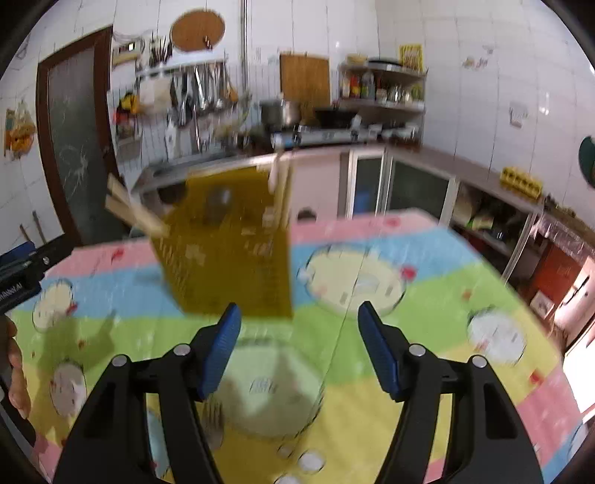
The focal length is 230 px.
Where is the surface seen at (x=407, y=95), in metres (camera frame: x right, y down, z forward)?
(0.891, -1.216, 1.434)

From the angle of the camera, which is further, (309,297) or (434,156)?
(434,156)

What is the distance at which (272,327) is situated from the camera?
0.265 metres

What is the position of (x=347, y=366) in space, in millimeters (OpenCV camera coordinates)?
(52, 129, 213)

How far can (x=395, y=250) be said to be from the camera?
369 mm

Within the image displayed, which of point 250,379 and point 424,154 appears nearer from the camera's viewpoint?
point 250,379

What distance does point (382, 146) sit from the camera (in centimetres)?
141.8

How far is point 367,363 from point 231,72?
168.5cm

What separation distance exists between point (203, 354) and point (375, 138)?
1901 mm

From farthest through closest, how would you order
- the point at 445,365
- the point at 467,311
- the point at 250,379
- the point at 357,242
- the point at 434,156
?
the point at 434,156
the point at 357,242
the point at 467,311
the point at 250,379
the point at 445,365

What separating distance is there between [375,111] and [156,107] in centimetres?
182.5

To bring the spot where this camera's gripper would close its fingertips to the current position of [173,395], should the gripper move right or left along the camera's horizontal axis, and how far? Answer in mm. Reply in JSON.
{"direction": "left", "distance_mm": 40}

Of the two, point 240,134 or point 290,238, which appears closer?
point 290,238

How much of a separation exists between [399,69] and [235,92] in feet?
4.225

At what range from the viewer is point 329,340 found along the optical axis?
243mm

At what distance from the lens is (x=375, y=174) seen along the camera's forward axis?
4.899 ft

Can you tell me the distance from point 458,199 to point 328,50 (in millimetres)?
1542

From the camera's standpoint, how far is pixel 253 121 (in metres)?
1.434

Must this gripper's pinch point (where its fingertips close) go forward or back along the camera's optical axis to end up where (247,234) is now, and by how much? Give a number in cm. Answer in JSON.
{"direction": "forward", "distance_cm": 8.2}

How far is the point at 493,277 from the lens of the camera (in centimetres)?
27.4

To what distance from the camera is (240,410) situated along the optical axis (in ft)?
0.568

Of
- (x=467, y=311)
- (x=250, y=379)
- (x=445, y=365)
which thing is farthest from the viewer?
(x=467, y=311)

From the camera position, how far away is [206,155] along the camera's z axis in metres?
1.220

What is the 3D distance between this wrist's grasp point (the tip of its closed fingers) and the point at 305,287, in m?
0.188

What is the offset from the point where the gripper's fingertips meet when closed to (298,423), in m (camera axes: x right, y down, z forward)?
(-0.001, 0.130, 0.036)

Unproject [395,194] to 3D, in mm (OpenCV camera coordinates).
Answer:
(686, -357, 1506)

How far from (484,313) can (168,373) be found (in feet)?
1.151
